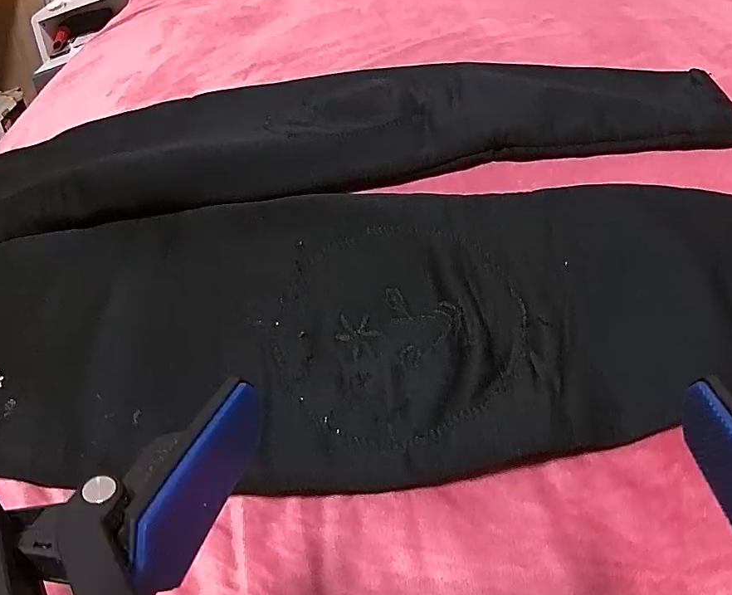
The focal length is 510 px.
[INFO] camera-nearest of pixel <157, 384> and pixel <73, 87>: pixel <157, 384>
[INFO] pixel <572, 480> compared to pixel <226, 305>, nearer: pixel <572, 480>
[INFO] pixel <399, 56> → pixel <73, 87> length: 48.8 centimeters
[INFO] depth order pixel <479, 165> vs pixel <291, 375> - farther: pixel <479, 165>
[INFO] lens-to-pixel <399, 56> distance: 51.6 centimeters
